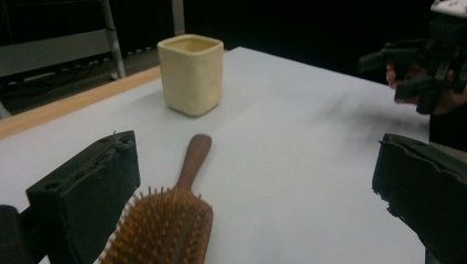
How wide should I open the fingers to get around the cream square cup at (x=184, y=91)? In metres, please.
~0.097 m
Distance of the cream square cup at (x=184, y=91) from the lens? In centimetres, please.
~37.5 cm
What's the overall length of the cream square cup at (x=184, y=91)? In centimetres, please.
~13.8 cm
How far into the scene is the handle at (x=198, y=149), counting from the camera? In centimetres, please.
~31.1 cm
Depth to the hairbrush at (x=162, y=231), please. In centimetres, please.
~20.0 cm
